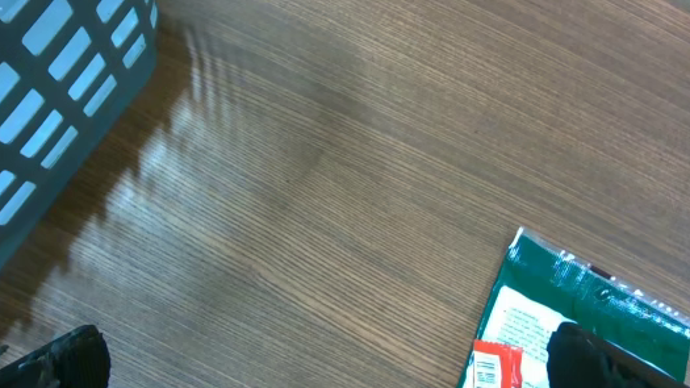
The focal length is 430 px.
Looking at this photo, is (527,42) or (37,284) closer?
(37,284)

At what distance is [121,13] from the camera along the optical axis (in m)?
0.219

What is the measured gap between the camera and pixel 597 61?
0.356 meters

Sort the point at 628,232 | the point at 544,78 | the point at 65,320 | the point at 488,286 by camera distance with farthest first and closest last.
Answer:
the point at 544,78 → the point at 628,232 → the point at 488,286 → the point at 65,320

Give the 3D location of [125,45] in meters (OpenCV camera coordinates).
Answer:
(-0.124, -0.084, 0.237)

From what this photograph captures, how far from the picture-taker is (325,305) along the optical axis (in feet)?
0.902

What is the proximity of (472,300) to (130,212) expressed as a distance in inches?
9.23

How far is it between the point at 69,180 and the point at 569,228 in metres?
0.345

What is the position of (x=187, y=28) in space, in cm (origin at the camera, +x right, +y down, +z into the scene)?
(-11.8, -12.4, 31.5)

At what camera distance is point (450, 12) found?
350 millimetres

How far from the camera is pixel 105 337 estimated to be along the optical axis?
0.828 ft

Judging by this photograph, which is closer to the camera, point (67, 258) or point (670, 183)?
point (67, 258)

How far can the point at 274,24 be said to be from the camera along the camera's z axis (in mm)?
326

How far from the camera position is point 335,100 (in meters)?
0.316

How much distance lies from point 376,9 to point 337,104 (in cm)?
9.1

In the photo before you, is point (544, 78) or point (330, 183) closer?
point (330, 183)

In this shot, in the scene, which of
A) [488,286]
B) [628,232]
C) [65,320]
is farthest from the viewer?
[628,232]

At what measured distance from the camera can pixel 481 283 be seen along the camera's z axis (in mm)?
293

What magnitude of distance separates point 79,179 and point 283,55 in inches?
6.53

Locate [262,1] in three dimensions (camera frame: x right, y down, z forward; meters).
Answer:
(-0.065, -0.149, 0.330)

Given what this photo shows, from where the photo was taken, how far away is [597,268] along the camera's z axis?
1.005ft

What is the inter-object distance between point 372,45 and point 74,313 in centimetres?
27.7

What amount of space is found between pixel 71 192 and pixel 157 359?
0.122 meters
